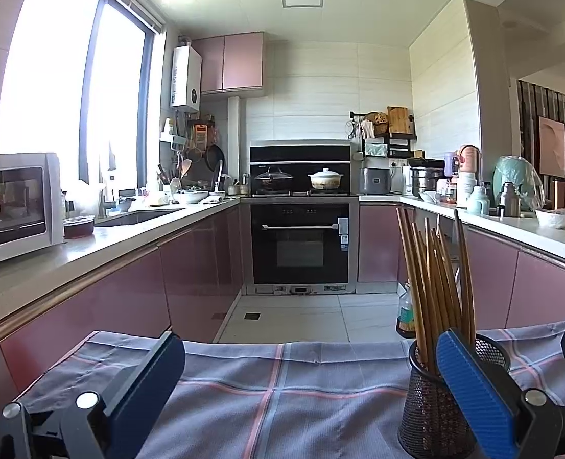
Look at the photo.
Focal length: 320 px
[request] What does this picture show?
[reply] It shows a bright kitchen seen from across a cloth-covered table, with a robot gripper's blue fingers at the lower edges.
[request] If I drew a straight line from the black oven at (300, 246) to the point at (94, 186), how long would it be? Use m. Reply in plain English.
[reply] That's roughly 1.6 m.
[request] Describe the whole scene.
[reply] This is a kitchen with glossy mauve cabinets, pale counters along both sides and a built-in oven below two pots at the far end. A large window and a microwave are on the left, while the counter on the right holds various containers and small items. In the foreground, two blue gripper fingers frame a table with a plaid cloth and a dark holder full of thin sticks.
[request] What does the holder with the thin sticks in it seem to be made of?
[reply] It seems to be made of black metal mesh.
